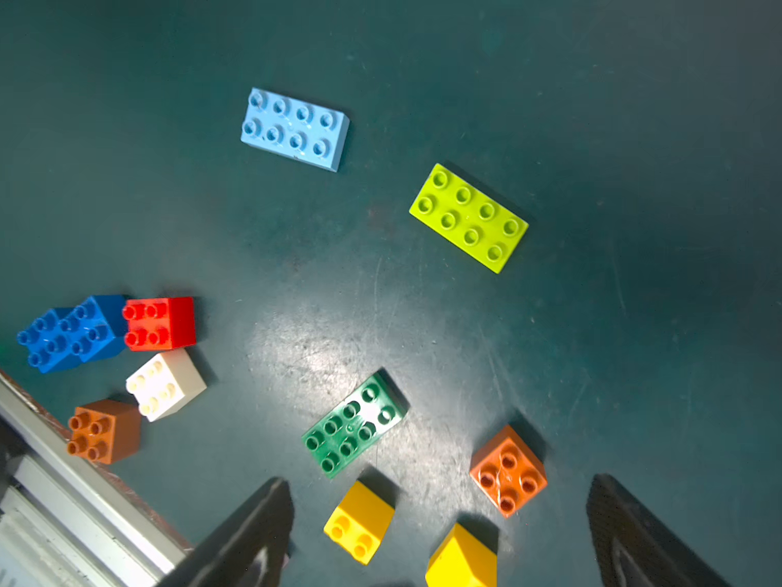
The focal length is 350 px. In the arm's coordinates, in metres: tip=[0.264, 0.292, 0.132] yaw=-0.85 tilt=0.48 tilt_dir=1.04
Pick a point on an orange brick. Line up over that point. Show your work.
Orange brick: pixel (508, 470)
Where the gripper would land: (464, 387)
Offset right in the picture ~ 0.026 m
Offset up in the picture ~ -0.037 m
Picture right, in the arm's axes = (cos(yaw), sin(yaw)) = (cos(-0.85), sin(-0.85)) = (0.660, -0.751)
Picture up, in the arm's axes = (-sin(yaw), cos(yaw)) = (0.751, 0.660)
Move = offset right * picture right + offset up * picture up = 0.026 * (0.660, -0.751) + (-0.037) * (0.751, 0.660) = (-0.011, -0.044) m
Goal = tip + move = (0.264, 0.292) + (-0.011, -0.044) = (0.253, 0.248) m
Length of the move = sqrt((-0.011)**2 + (-0.044)**2) = 0.045 m
Lined up already (within 0.02 m)? 0.045 >= 0.02, so no
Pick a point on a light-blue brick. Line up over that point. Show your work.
Light-blue brick: pixel (289, 127)
Where the gripper would land: (464, 387)
Offset right in the picture ~ -0.111 m
Offset up in the picture ~ 0.152 m
Picture right, in the arm's axes = (cos(yaw), sin(yaw)) = (cos(-0.85), sin(-0.85)) = (0.660, -0.751)
Picture up, in the arm's axes = (-sin(yaw), cos(yaw)) = (0.751, 0.660)
Move = offset right * picture right + offset up * picture up = -0.111 * (0.660, -0.751) + 0.152 * (0.751, 0.660) = (0.041, 0.184) m
Goal = tip + move = (0.264, 0.292) + (0.041, 0.184) = (0.305, 0.476) m
Length of the move = sqrt(0.041**2 + 0.184**2) = 0.189 m
Lined up already (within 0.02 m)? 0.189 >= 0.02, so no
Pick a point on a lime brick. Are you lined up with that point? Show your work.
Lime brick: pixel (453, 206)
Where the gripper would land: (464, 387)
Offset right in the picture ~ -0.006 m
Offset up in the picture ~ 0.102 m
Picture right, in the arm's axes = (cos(yaw), sin(yaw)) = (cos(-0.85), sin(-0.85)) = (0.660, -0.751)
Picture up, in the arm's axes = (-sin(yaw), cos(yaw)) = (0.751, 0.660)
Move = offset right * picture right + offset up * picture up = -0.006 * (0.660, -0.751) + 0.102 * (0.751, 0.660) = (0.073, 0.072) m
Goal = tip + move = (0.264, 0.292) + (0.073, 0.072) = (0.337, 0.364) m
Length of the move = sqrt(0.073**2 + 0.072**2) = 0.103 m
Lined up (within 0.02 m)? 0.103 >= 0.02, so no
